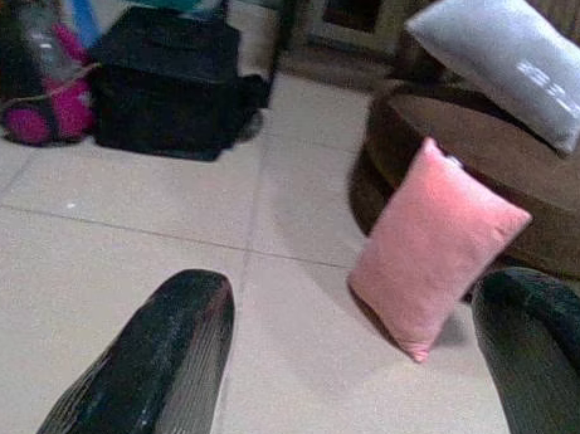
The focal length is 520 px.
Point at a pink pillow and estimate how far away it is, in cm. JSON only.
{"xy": [443, 227], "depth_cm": 92.2}
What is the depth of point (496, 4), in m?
0.996
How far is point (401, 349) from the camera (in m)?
1.056
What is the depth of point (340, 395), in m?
0.943
